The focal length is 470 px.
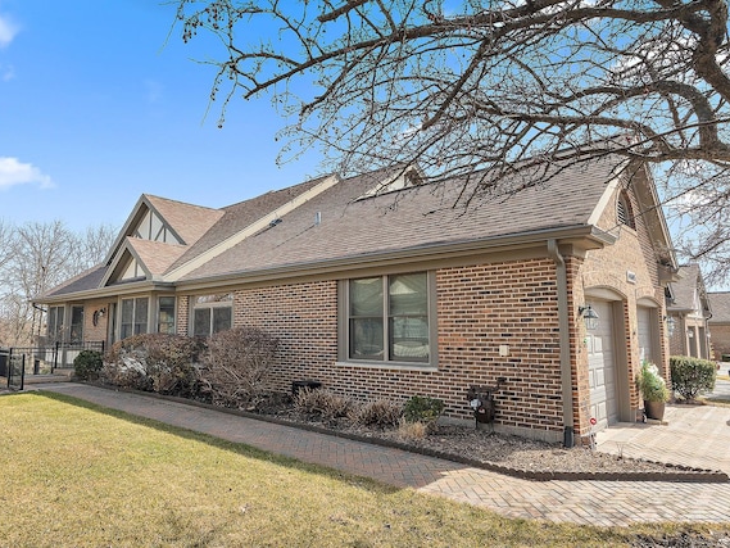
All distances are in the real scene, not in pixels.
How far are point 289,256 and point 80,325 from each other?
13839 millimetres

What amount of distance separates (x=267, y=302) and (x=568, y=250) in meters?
7.21

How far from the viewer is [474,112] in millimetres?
4204

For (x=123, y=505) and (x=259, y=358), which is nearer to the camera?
(x=123, y=505)

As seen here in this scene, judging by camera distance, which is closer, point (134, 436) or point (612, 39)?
point (612, 39)

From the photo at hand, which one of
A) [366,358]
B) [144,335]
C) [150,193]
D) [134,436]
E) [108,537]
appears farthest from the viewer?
[150,193]

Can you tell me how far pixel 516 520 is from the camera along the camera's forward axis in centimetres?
445

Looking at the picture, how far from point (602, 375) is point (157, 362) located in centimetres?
1037

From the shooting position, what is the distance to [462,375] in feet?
26.5

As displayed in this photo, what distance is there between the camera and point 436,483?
550cm

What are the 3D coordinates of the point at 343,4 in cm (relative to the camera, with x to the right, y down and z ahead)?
(-17, -207, 358)

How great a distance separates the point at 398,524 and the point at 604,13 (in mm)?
4784

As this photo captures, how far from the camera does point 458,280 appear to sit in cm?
835

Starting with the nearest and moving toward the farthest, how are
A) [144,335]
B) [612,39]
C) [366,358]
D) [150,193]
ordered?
[612,39]
[366,358]
[144,335]
[150,193]

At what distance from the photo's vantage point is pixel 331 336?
10.1 m

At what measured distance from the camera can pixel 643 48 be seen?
4561 mm

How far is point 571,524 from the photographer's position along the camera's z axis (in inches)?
174

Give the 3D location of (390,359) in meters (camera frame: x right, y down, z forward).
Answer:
(0.50, 1.70, 9.28)

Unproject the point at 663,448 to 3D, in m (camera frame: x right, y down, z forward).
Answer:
(4.69, 2.74, 7.52)

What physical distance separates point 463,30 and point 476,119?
40.9 inches

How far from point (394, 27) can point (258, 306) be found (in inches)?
367

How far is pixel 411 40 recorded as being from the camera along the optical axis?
3.95 meters

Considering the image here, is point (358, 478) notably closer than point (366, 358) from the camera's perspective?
Yes
